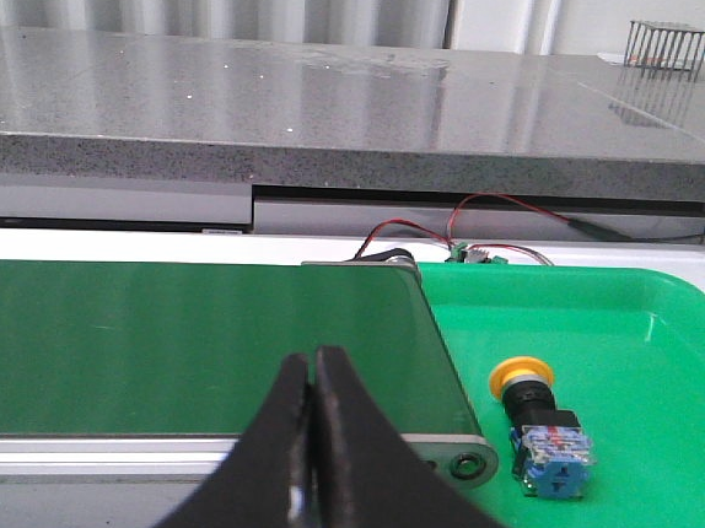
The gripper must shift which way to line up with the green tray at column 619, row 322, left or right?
right
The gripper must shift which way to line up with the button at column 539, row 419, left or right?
right
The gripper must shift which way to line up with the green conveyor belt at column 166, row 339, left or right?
left
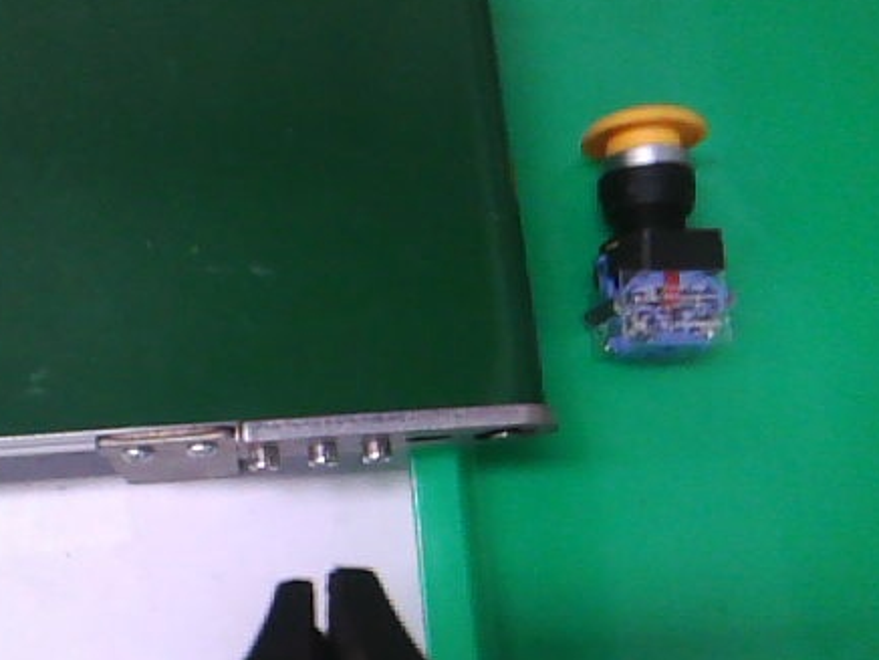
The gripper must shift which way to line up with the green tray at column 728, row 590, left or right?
right
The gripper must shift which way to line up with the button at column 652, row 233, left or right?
right
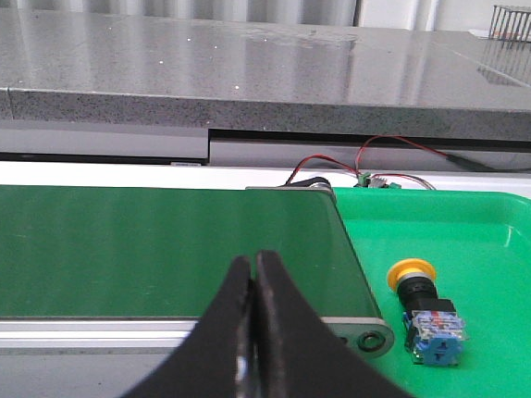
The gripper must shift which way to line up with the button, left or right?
right
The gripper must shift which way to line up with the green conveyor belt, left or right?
left
